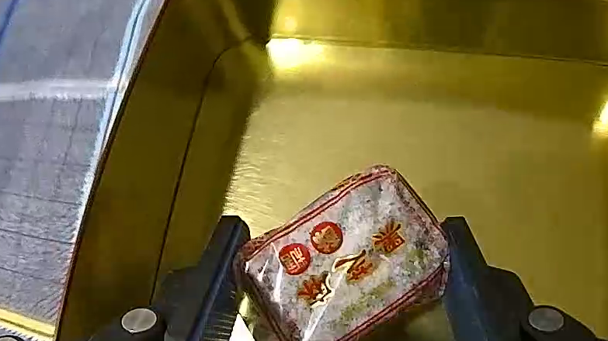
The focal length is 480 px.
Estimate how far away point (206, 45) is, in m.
0.16
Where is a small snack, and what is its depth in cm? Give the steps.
Position in the image: (362, 253)
Edge pixels: (254, 309), (434, 218)
Size in pixels = sqrt((434 - 254)^2 + (309 - 218)^2) = 202 px
Physical size: about 4.7 cm
Distance from the camera = focal length * physical size / size in pixels = 480 * 4.7 / 202 = 11.2 cm
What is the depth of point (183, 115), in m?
0.16
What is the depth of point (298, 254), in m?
0.11
